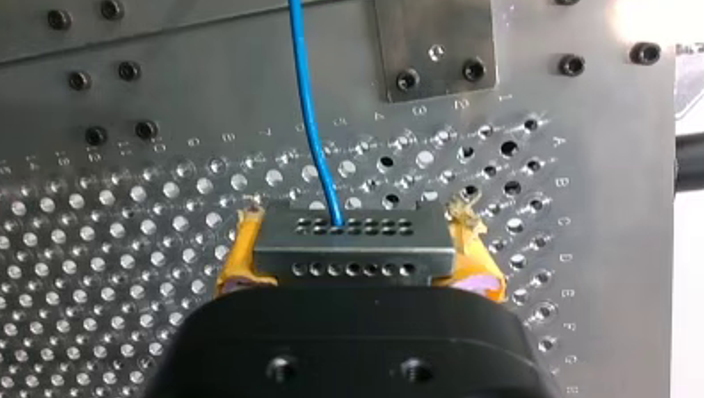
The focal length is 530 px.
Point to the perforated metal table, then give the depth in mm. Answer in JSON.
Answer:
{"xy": [91, 274], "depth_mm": 321}

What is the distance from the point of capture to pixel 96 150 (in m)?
0.295

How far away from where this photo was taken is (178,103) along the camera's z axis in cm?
27.9

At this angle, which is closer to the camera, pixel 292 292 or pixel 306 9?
pixel 292 292

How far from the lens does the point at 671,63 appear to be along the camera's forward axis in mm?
248

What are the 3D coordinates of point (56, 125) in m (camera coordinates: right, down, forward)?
(-0.162, -0.040, 0.296)

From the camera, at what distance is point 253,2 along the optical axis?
0.843 feet

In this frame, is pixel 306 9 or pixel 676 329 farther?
pixel 676 329

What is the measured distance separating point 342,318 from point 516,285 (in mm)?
238

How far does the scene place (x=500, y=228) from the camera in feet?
0.950

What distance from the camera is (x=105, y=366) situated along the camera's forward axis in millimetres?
342

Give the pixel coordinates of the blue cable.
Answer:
(310, 114)

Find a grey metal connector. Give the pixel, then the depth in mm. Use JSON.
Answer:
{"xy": [351, 251], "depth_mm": 109}

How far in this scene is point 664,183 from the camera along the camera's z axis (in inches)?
10.52

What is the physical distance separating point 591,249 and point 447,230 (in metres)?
0.202

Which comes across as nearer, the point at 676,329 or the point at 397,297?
the point at 397,297

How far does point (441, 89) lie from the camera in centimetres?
25.3

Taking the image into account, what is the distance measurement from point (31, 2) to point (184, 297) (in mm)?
176

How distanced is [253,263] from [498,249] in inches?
8.30

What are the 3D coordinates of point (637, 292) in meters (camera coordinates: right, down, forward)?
(0.154, 0.050, 0.289)
